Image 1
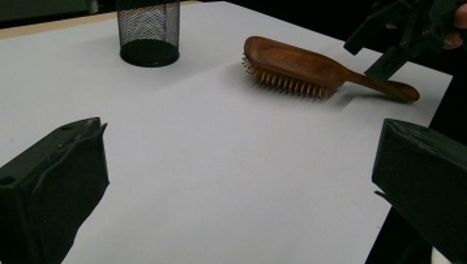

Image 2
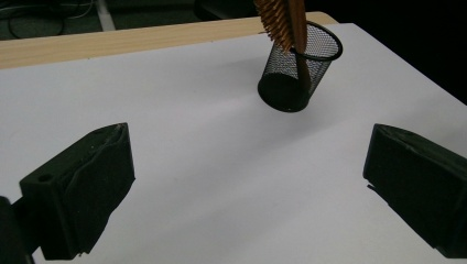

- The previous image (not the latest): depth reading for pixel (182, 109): 309 mm
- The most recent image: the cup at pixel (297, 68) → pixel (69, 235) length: 286 mm
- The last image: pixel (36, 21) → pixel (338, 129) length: 1726 mm
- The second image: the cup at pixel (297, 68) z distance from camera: 297 mm
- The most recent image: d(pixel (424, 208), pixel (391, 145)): 20 mm
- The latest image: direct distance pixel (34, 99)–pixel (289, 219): 330 mm
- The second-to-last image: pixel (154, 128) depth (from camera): 277 mm
